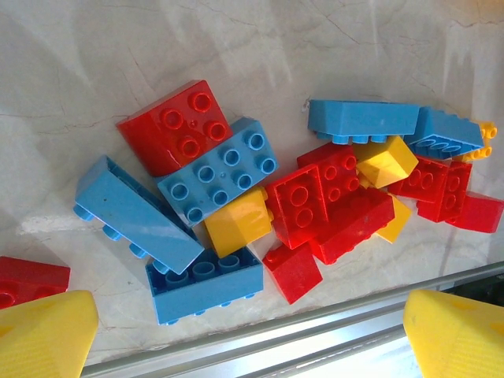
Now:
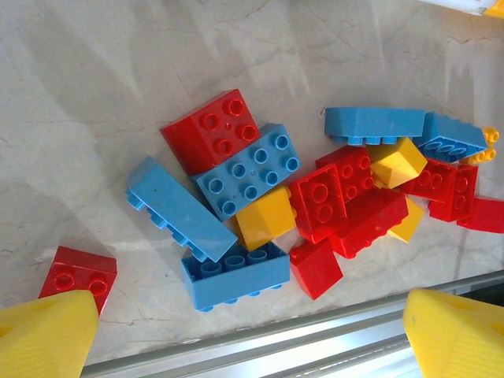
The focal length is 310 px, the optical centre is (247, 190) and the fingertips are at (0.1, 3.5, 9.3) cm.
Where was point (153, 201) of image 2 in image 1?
[103, 212]
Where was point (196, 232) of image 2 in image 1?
[156, 244]
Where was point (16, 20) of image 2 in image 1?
out of view
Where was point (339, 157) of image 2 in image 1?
[321, 157]
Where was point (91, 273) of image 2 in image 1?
[37, 288]
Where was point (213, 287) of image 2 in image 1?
[177, 299]
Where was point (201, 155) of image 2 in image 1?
[162, 156]
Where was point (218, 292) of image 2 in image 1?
[184, 305]
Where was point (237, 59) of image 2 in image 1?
[207, 43]
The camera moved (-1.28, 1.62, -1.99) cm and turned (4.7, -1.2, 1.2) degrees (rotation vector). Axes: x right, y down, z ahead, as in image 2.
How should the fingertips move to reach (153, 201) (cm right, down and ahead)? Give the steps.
Same point in image 1: (103, 212)
Lens distortion: small
With the camera's turn undone = (103, 212) rotated by (-4.7, 1.2, -1.2) degrees = (110, 240)
Shift in x = 110 - 153 = -43 px
Pixels from centre = 110 - 247 = -137 px
Depth = (focal length × move right - pixels from centre × move ahead) / shift = (310 × (-1.28) - (-137) × (-1.99)) / (-43) = (-396.8 - 272.63) / (-43) = -669.43 / (-43) = 15.6 cm
Right of the camera = (x - centre x) × depth / focal length = (153 - 247) × 15.6 / 310 = -4.7 cm
Down from the camera = (y - centre y) × depth / focal length = (201 - 190) × 15.6 / 310 = 0.6 cm
From the fingertips = (right, down, depth) - fingertips = (-4.7, 0.6, 15.6) - (0.1, 3.5, 9.3) = (-4.8, -2.9, 6.3) cm
Between the fingers? no
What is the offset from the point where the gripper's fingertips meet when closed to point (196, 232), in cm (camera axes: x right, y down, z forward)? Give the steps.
Same point in image 1: (156, 244)
Lens distortion: small
With the camera's turn undone = (156, 244) rotated by (-4.7, 1.2, -1.2) degrees = (163, 272)
Shift in y = 272 - 232 = 40 px
Pixels from centre = 272 - 190 = 82 px
Depth = (focal length × move down - pixels from centre × move ahead) / shift = (310 × 1.62 - 82 × (-1.99)) / 40 = (502.2 - (-163.18)) / 40 = 665.38 / 40 = 16.6 cm
Right of the camera = (x - centre x) × depth / focal length = (196 - 247) × 16.6 / 310 = -2.7 cm
Down from the camera = (y - centre y) × depth / focal length = (232 - 190) × 16.6 / 310 = 2.2 cm
From the fingertips = (right, down, depth) - fingertips = (-2.7, 2.2, 16.6) - (0.1, 3.5, 9.3) = (-2.8, -1.3, 7.3) cm
Between the fingers? no
